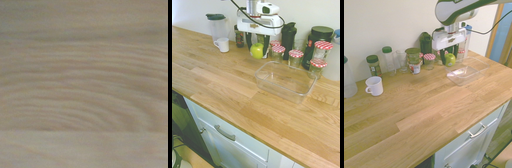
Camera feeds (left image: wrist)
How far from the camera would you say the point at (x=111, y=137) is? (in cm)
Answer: roughly 30.3 centimetres
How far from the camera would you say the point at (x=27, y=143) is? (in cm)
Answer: roughly 30.3 centimetres
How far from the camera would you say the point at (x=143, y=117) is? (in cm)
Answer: roughly 30.3 centimetres
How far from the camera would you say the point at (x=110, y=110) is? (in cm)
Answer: roughly 30.3 centimetres
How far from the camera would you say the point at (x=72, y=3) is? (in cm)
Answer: roughly 30.6 centimetres
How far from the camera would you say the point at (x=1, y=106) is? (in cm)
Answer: roughly 30.4 centimetres
